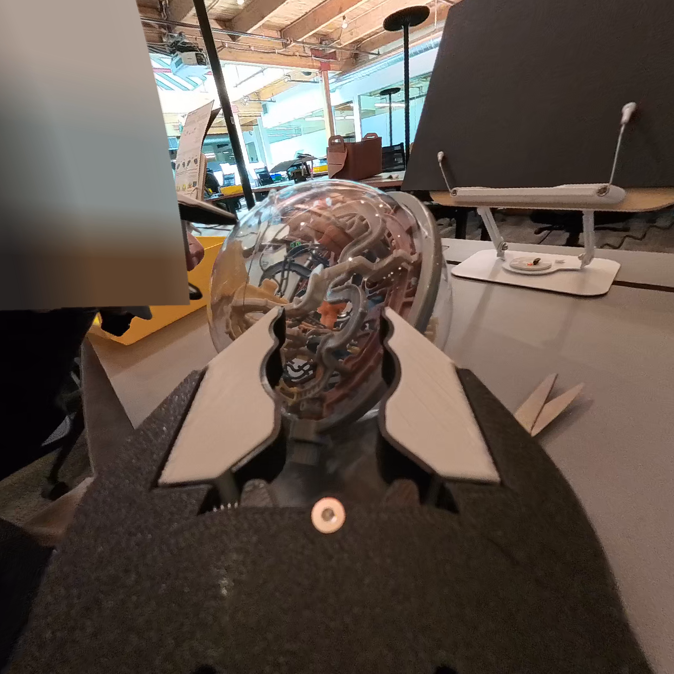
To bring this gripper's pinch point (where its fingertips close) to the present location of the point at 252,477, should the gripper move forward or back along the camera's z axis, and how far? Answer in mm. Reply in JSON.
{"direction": "back", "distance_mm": 86}

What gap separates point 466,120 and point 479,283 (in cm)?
26.0

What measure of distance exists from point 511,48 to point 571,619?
0.614m

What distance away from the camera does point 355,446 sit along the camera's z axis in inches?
9.64

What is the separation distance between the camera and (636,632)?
5.36 inches

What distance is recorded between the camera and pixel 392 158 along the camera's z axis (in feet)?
12.588

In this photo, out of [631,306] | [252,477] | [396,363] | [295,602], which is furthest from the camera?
[631,306]

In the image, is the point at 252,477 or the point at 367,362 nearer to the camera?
the point at 252,477

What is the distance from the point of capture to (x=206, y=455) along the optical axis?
2.62 inches

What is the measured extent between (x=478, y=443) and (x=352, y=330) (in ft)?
0.311

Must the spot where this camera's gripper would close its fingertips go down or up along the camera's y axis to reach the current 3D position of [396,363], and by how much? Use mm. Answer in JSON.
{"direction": "down", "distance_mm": 24}

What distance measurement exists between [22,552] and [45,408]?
205 mm

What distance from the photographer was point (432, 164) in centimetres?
50.4

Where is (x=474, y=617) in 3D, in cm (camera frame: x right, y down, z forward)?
(2.0, 4.0, 4.1)

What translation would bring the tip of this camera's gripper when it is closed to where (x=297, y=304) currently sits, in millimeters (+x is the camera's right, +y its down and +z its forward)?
(-22, -4, 6)

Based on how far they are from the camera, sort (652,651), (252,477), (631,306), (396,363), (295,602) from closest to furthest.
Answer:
(295,602) < (252,477) < (396,363) < (652,651) < (631,306)

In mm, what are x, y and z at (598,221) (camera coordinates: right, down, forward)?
(1516, -668, 1639)

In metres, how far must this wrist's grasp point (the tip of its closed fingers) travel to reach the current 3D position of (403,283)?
0.043

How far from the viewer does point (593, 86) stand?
33.3 centimetres

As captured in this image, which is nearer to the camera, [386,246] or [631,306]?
[386,246]

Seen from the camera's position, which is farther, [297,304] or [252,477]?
[297,304]

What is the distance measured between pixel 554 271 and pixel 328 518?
22.75 inches

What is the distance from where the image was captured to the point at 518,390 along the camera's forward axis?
27.3 cm

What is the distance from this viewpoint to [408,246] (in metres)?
0.169

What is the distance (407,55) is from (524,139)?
125.55 inches

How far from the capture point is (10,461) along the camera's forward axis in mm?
329

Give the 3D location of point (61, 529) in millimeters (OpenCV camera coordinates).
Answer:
(-293, 204, 300)
